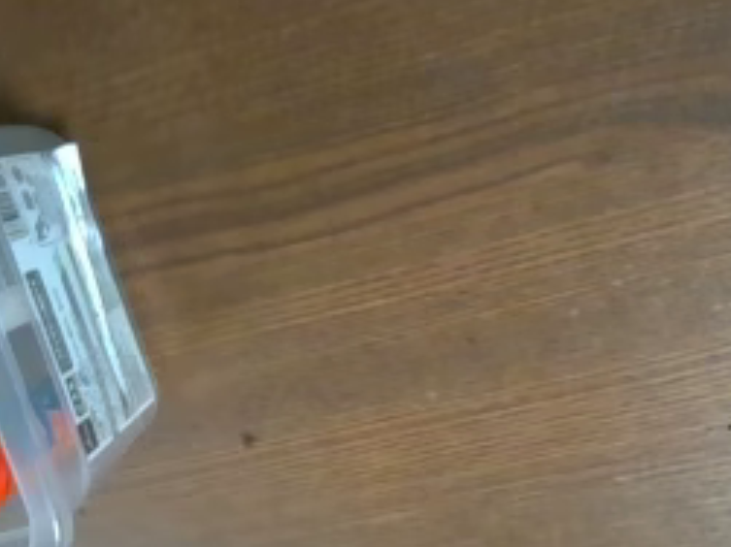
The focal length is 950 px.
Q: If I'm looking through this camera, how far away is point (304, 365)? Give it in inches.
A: 13.0
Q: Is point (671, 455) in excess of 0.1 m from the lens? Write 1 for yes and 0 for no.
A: 1
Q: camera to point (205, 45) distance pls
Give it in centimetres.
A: 31.3
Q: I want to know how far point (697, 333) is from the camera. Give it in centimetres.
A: 30.3
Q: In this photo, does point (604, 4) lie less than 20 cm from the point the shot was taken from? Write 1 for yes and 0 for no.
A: 0
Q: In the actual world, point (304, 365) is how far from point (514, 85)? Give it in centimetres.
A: 11.8
